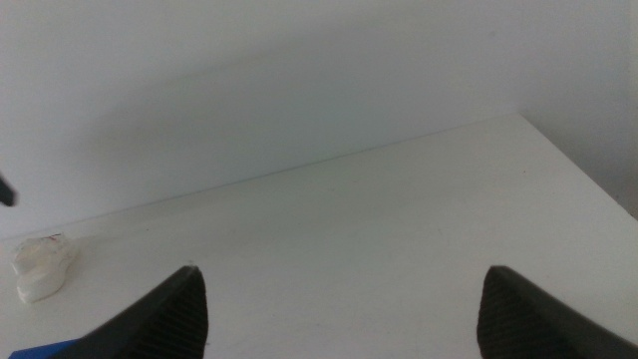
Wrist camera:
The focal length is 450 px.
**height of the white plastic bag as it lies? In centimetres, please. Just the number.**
4.7

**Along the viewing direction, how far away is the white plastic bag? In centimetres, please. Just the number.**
55.6

